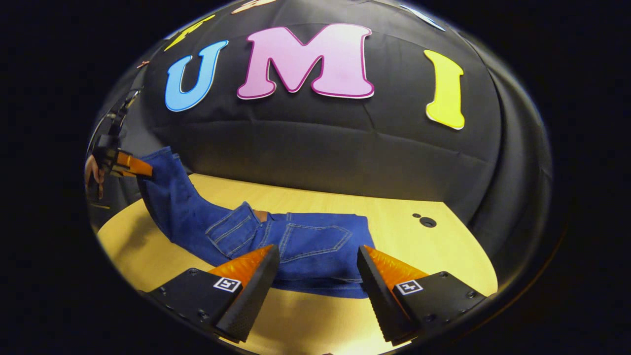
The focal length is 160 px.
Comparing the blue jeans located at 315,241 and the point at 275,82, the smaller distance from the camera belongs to the blue jeans located at 315,241.
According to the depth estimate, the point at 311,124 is 38.2 centimetres from the camera.
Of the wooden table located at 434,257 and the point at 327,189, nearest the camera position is the wooden table located at 434,257.
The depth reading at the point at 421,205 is 43.0 centimetres.
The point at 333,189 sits 49.7 centimetres from the camera.
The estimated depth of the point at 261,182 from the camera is 52.7 centimetres.
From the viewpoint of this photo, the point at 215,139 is 43.9 centimetres away.
